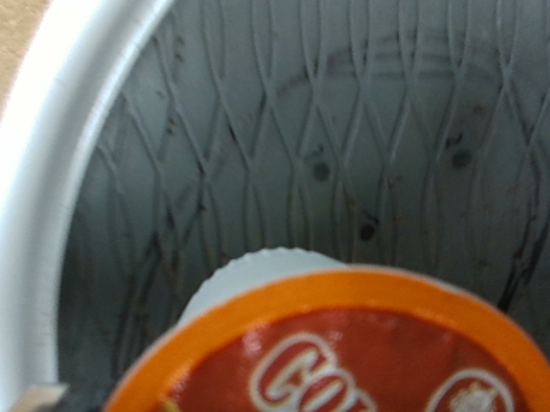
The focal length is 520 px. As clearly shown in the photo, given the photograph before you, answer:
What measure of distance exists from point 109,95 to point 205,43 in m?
0.023

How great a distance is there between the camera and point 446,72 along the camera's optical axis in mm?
109

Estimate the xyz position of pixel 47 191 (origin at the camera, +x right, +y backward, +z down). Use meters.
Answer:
(-0.051, -0.113, -0.003)

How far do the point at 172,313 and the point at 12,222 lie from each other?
0.040m

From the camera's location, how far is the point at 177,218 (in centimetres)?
11.9

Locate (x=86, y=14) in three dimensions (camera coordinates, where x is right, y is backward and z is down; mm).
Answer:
(-38, -103, -37)

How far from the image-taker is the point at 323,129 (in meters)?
0.113

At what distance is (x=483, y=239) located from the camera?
0.117 metres

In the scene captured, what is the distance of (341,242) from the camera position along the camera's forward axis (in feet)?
0.389

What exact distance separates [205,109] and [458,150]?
0.055 meters

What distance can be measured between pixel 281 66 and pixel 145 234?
4.8 centimetres

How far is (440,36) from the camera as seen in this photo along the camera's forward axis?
0.108 meters

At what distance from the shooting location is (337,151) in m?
0.114

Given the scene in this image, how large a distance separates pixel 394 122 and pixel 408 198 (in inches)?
0.67

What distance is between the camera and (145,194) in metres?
0.118

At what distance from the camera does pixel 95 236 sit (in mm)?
121

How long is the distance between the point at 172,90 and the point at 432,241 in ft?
0.216

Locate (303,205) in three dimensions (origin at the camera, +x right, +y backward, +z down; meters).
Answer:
(0.004, -0.117, 0.000)
